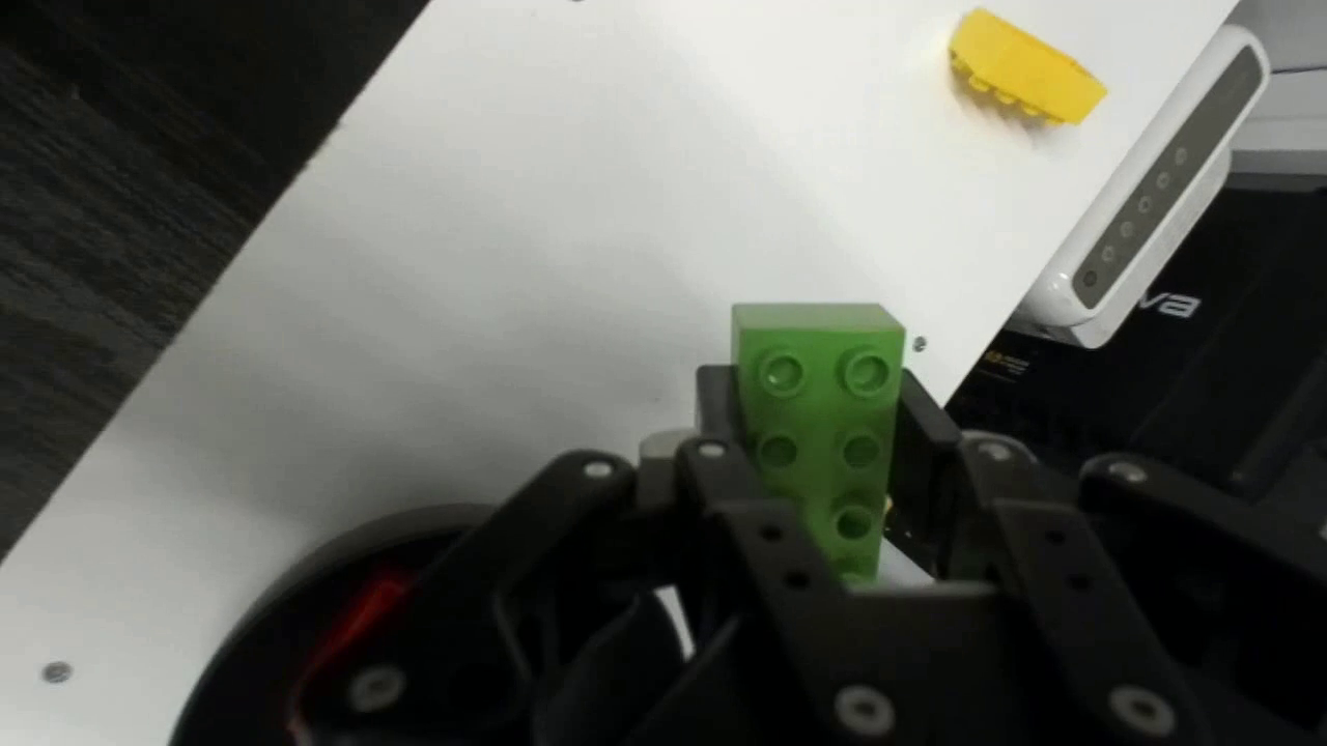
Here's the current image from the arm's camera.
Length of the yellow Lego near (1011, 65) (longest side)? [inches] Roughly is fine. Just the number. 3
what is distance of the yellow Lego near (1011, 65) to the camera
[inches] Roughly is fine. Just the number. 13
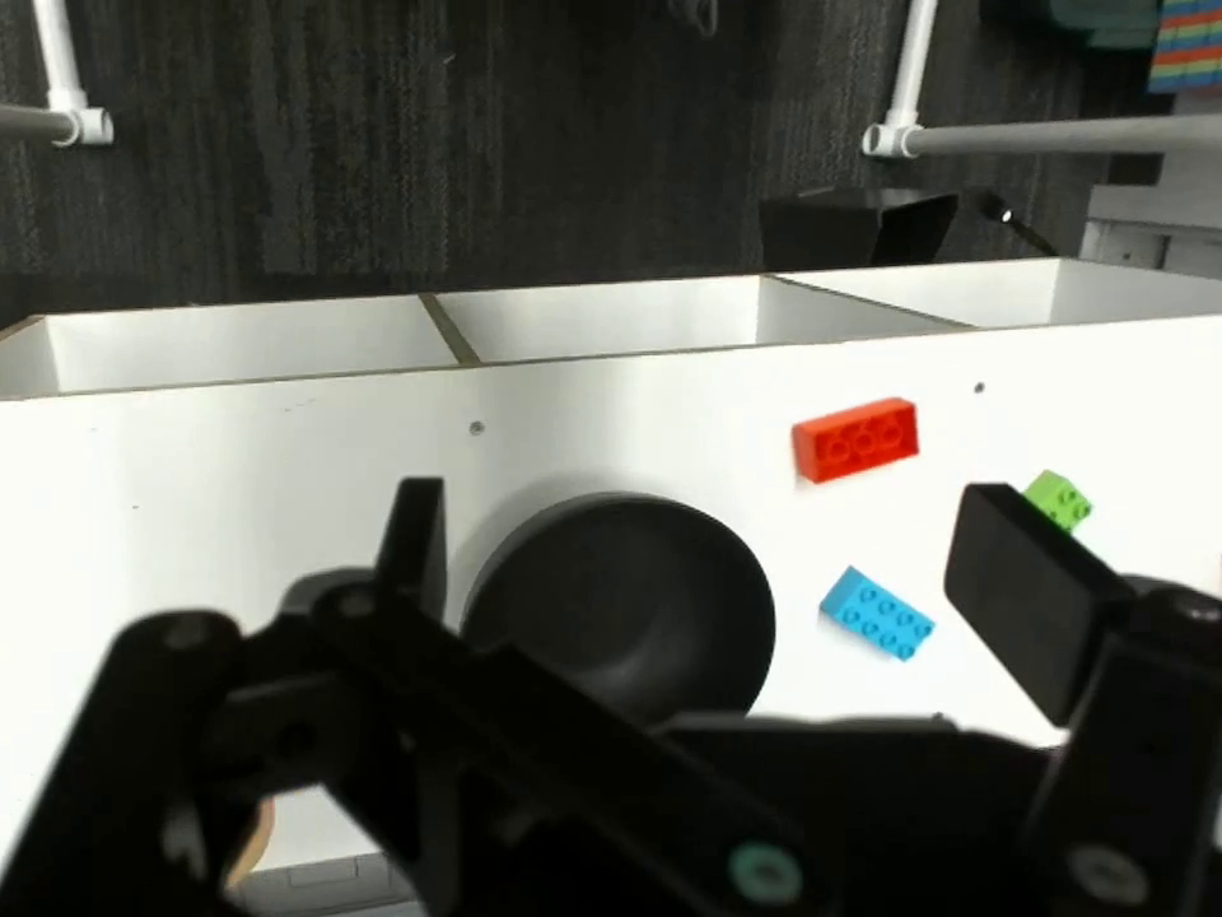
Length of the red Lego near (861, 437) (longest side)? [inches] Roughly is fine. Just the number. 3
what is distance of the green brick near (1054, 485) to the camera
[inches] Roughly is fine. Just the number. 23
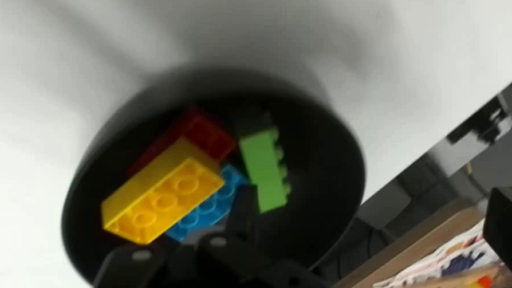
what is distance of the red Lego near (196, 127) to the camera
[inches] Roughly is fine. Just the number. 9
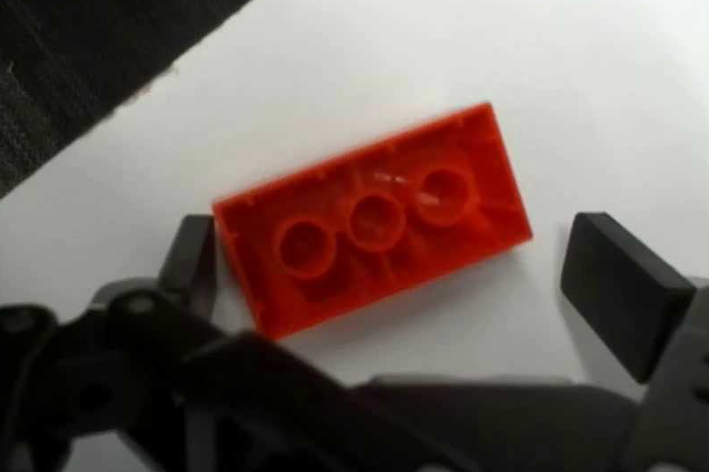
what is distance of the red Lego to the camera
[inches] Roughly is fine. Just the number. 6
